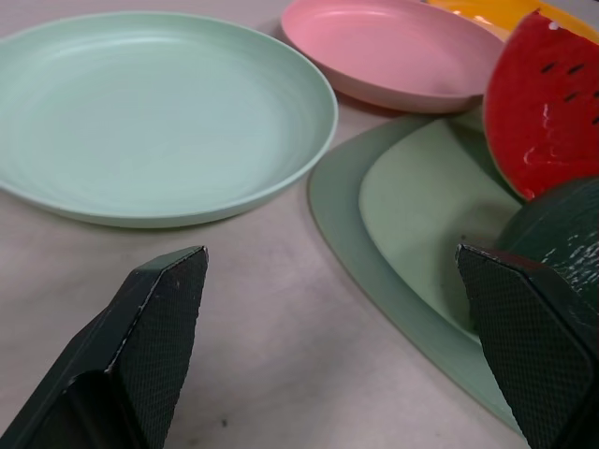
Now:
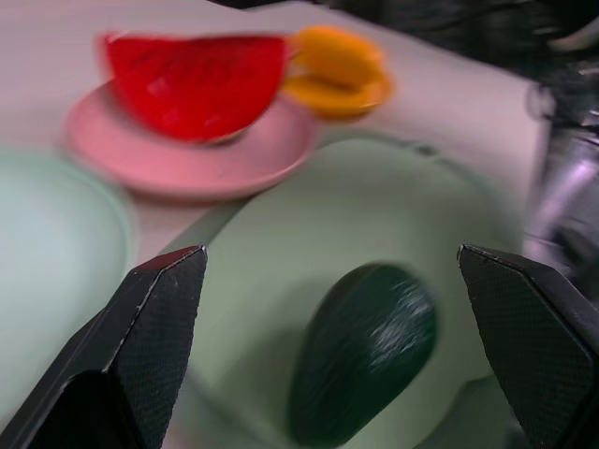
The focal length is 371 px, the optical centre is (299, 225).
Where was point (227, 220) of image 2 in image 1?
[404, 134]
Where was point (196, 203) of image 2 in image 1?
[374, 113]
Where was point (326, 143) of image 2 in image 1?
hidden
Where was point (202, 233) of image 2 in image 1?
[379, 138]
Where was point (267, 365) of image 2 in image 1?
[434, 261]
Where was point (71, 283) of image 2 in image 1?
[263, 148]
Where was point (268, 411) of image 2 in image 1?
[431, 299]
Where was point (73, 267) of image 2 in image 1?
[266, 135]
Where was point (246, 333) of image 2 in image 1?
[416, 229]
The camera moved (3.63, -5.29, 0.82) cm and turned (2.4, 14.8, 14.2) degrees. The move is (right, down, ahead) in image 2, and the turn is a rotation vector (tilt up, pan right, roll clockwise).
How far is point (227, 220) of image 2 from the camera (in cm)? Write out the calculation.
Same point in image 1: (404, 134)
Lens distortion: small
Corrected for the turn = (404, 134) rotated by (-2.4, -14.8, -14.2) degrees = (284, 142)
Shift in y = 142 - 220 = -78 px
Pixels from centre = 142 - 225 = -83 px
Depth = (focal length * move down - pixels from centre * move ahead) / shift = (371 * (-5.29) - (-83) * 0.82) / (-78) = (-1962.59 - (-68.06)) / (-78) = -1894.53 / (-78) = 24.3 cm
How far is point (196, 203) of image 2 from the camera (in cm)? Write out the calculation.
Same point in image 1: (374, 113)
Lens distortion: small
Corrected for the turn = (374, 113) rotated by (-2.4, -14.8, -14.2) degrees = (251, 128)
Shift in y = 128 - 203 = -75 px
Pixels from centre = 128 - 225 = -97 px
Depth = (focal length * move down - pixels from centre * move ahead) / shift = (371 * (-5.29) - (-97) * 0.82) / (-75) = (-1962.59 - (-79.54)) / (-75) = -1883.05 / (-75) = 25.1 cm
